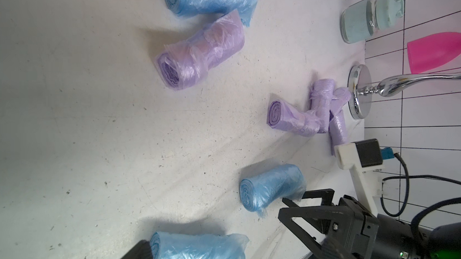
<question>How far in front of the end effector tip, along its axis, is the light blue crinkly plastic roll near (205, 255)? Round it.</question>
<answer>Looks like 6 centimeters.</answer>
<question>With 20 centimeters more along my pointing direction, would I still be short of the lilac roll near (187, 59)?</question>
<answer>no</answer>
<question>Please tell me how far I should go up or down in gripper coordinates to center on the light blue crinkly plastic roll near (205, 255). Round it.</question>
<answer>Move the gripper 9 centimeters down.</answer>
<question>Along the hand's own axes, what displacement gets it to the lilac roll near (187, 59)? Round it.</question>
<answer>Go 4 centimeters left, 7 centimeters up and 11 centimeters forward.</answer>
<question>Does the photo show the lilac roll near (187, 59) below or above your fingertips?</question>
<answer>The lilac roll near (187, 59) appears above the fingertips in the photo.</answer>
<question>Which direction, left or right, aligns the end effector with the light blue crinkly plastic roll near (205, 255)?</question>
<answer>Left, as far as I can tell.</answer>
